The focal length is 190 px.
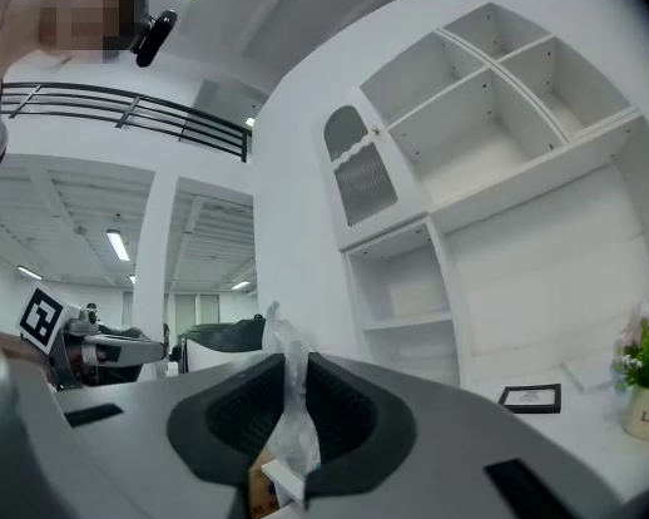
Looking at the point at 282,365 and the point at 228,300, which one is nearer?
the point at 282,365

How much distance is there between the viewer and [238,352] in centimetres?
64.4

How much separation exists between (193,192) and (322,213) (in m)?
1.482

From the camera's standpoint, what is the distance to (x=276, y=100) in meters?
1.862

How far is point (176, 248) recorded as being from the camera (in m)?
2.858

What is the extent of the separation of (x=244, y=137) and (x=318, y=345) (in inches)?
111.80

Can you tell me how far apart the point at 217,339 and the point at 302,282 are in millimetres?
624

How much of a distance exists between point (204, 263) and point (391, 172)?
4522 mm

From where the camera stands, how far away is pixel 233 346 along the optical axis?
0.649 metres

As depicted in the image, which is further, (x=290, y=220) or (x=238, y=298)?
(x=238, y=298)

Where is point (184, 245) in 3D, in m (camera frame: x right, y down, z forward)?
(-2.428, -0.259, 2.770)

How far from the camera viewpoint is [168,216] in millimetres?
1210

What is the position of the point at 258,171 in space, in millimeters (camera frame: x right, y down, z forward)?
(-710, -988, 1898)

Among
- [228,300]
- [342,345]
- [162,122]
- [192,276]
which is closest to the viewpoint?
[342,345]

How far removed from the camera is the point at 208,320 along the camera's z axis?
571.4 centimetres

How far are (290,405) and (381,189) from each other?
57.2cm

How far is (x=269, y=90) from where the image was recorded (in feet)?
10.098

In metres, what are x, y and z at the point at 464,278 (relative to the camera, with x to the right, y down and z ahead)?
(0.477, 0.065, 0.580)

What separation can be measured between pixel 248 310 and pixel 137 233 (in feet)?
15.050

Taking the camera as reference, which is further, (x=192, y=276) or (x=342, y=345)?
(x=192, y=276)

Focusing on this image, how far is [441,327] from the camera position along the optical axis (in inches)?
23.90

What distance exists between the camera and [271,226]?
60.55 inches

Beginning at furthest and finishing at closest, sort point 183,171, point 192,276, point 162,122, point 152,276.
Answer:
point 192,276 > point 162,122 > point 183,171 > point 152,276
